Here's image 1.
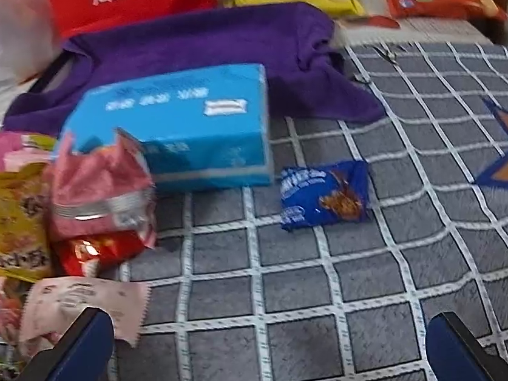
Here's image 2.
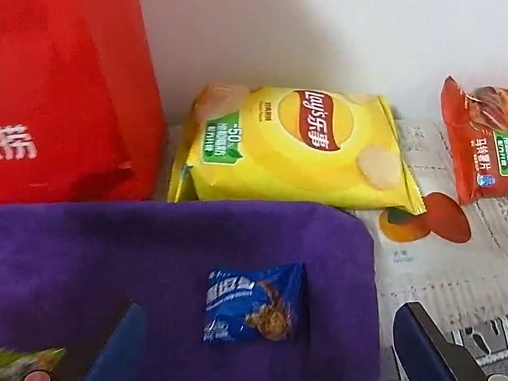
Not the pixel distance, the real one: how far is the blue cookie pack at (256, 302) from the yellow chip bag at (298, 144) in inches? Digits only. 4.6
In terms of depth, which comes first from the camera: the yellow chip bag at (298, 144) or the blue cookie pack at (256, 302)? blue cookie pack
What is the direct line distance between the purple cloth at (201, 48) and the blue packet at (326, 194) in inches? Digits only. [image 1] 11.3
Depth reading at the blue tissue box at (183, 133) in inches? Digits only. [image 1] 9.0
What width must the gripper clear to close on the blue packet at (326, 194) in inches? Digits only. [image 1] 1.5
